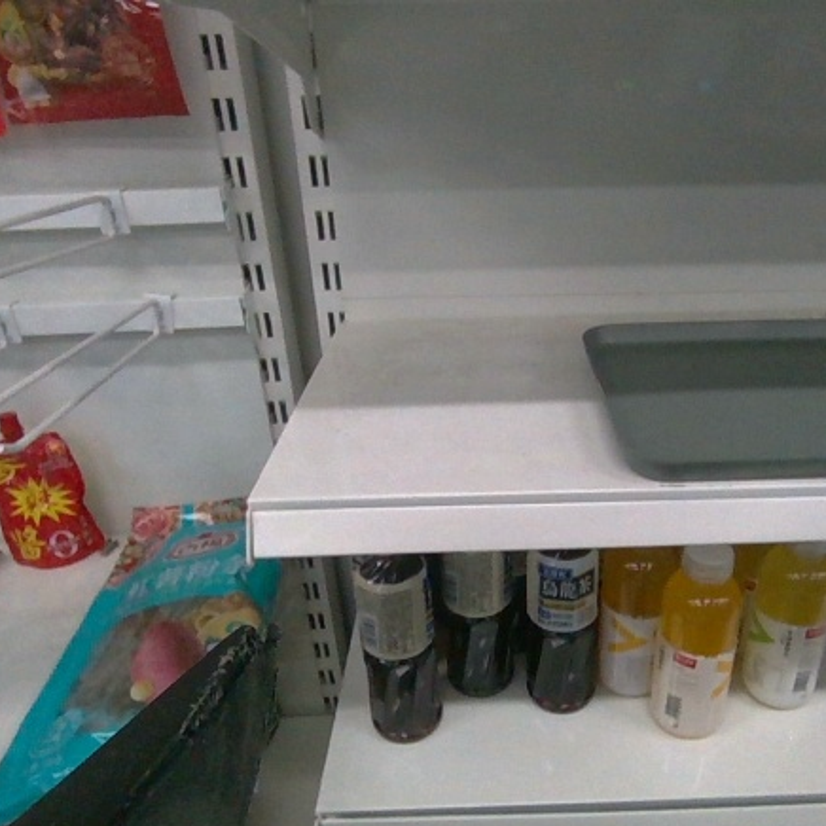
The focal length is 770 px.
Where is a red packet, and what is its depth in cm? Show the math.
Position in the image: (33, 487)
Opposite edges: (18, 454), (70, 563)
Size in the image = √((70 - 18)² + (563 - 454)²) = 121 px
Physical size ≈ 13.1 cm
Distance = focal length · physical size / size in the image = 770 · 13.1 / 121 = 83.4 cm
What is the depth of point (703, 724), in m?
0.662
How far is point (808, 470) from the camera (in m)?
0.475
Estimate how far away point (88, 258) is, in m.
0.715
